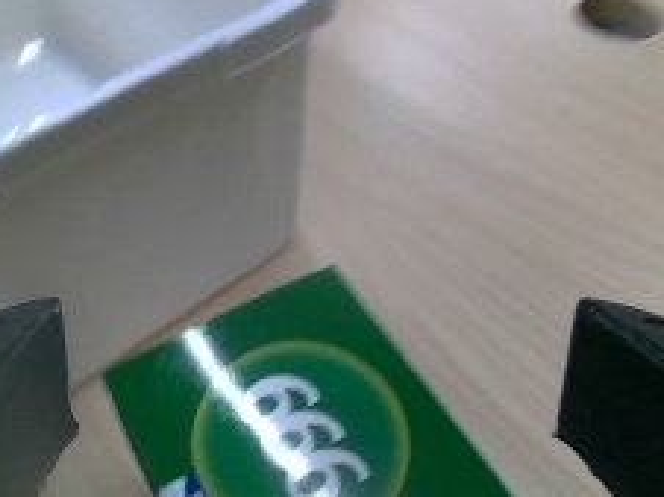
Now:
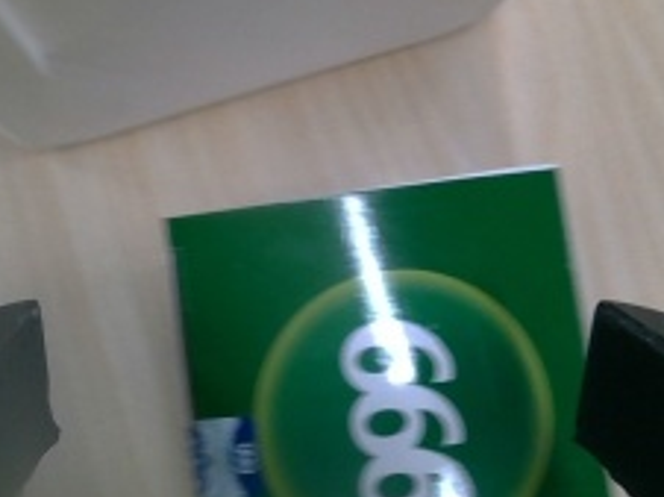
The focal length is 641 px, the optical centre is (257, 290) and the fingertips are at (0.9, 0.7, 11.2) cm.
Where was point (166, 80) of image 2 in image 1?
[87, 328]
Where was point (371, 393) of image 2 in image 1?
[271, 426]
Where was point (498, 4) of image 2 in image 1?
[294, 217]
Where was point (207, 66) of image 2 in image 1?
[113, 308]
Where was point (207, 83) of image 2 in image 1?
[118, 327]
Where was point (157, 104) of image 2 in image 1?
[86, 353]
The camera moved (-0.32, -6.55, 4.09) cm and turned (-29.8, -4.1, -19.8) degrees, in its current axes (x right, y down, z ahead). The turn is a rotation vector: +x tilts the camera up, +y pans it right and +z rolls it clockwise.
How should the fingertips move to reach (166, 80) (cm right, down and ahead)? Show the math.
In image 1: (87, 328)
Lens distortion: small
With the camera's turn undone = (87, 328) rotated by (29.8, 4.1, 19.8) degrees = (175, -82)
Disparity in y = -82 - 80 = -162 px
Pixels from centre = -82 - 290 = -372 px
Depth = (focal length · move down - pixels from centre · move ahead) / disparity = (641 · (-6.55) - (-372) · 4.09) / (-162) = (-4198.55 - (-1521.48)) / (-162) = -2677.07 / (-162) = 16.5 cm
Right of the camera = (x - centre x) · depth / focal length = (166 - 257) · 16.5 / 641 = -2.3 cm
Down from the camera = (y - centre y) · depth / focal length = (80 - 290) · 16.5 / 641 = -5.4 cm
Offset = (right, down, depth) - fingertips = (-2.3, -5.4, 16.5) - (0.9, 0.7, 11.2) = (-3.2, -6.1, 5.3) cm
Would the fingertips close on that exact spot? no
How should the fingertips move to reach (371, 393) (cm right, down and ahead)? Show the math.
In image 1: (271, 426)
Lens distortion: small
With the camera's turn undone = (271, 426) rotated by (29.8, 4.1, 19.8) degrees = (329, 96)
Disparity in y = 96 - 393 = -297 px
Pixels from centre = 96 - 290 = -194 px
Depth = (focal length · move down - pixels from centre · move ahead) / disparity = (641 · (-6.55) - (-194) · 4.09) / (-297) = (-4198.55 - (-793.46)) / (-297) = -3405.09 / (-297) = 11.5 cm
Right of the camera = (x - centre x) · depth / focal length = (371 - 257) · 11.5 / 641 = 2.0 cm
Down from the camera = (y - centre y) · depth / focal length = (393 - 290) · 11.5 / 641 = 1.8 cm
Offset = (right, down, depth) - fingertips = (2.0, 1.8, 11.5) - (0.9, 0.7, 11.2) = (1.1, 1.1, 0.3) cm
Would the fingertips close on that exact spot? maybe
